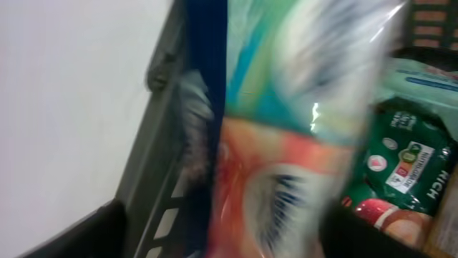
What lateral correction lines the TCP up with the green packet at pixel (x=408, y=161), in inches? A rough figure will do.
6 inches to the right.

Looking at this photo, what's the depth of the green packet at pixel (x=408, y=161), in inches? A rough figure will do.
8 inches.

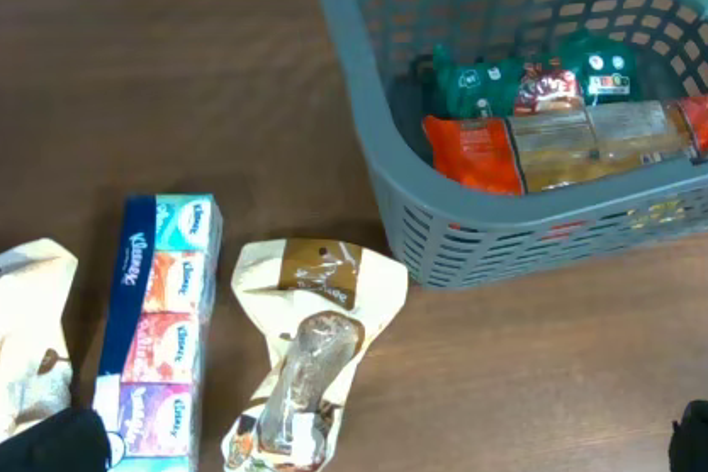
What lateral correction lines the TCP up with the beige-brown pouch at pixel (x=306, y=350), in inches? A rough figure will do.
3 inches to the left.

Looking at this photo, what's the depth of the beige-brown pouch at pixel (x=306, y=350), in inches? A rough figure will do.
18 inches.

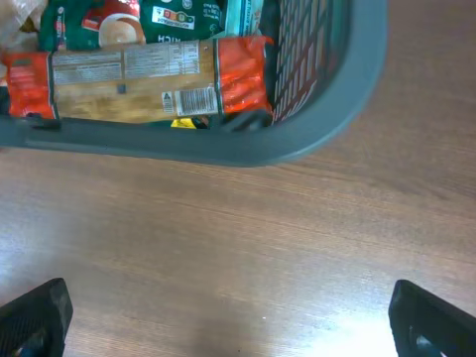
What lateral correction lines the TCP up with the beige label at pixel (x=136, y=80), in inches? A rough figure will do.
4 inches to the left.

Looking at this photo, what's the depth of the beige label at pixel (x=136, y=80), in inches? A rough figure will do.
14 inches.

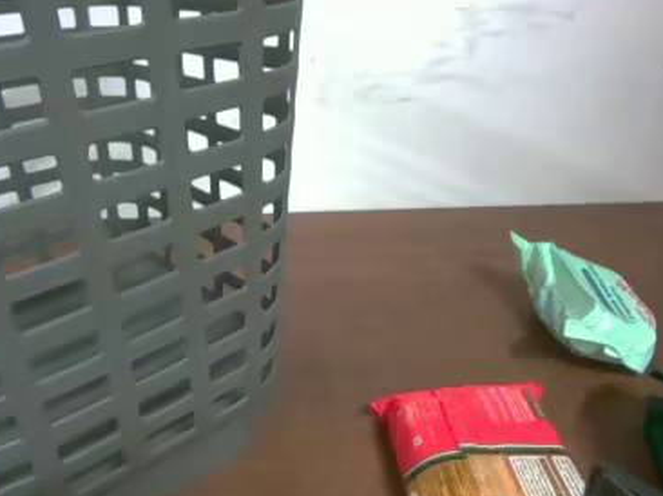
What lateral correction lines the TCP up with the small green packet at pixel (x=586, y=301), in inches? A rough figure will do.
7 inches to the right.

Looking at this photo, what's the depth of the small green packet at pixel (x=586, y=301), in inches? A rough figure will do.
15 inches.

